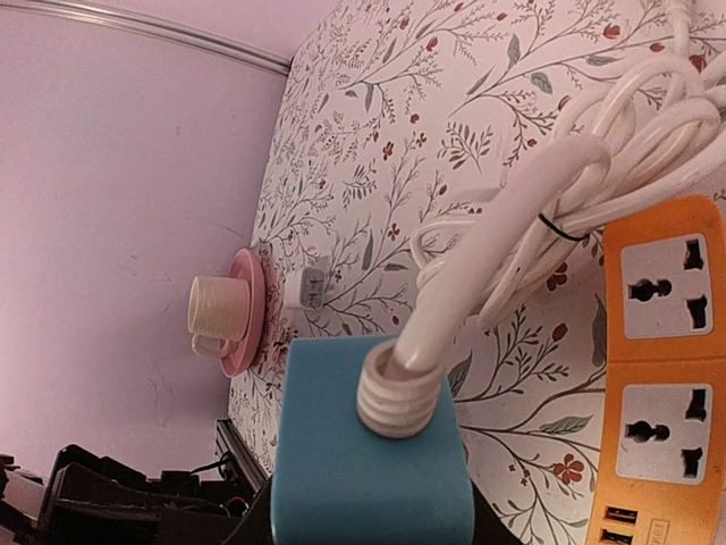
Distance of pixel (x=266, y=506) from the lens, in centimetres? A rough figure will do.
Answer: Roughly 8 centimetres.
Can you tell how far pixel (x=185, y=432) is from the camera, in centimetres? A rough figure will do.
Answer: Roughly 66 centimetres.
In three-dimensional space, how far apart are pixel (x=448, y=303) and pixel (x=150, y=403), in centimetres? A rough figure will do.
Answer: Roughly 74 centimetres.
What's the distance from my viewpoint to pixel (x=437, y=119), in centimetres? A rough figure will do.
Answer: Roughly 28 centimetres.
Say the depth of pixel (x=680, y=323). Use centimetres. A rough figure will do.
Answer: Roughly 10 centimetres.
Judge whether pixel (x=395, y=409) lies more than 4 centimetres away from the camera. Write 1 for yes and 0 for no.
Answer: 1
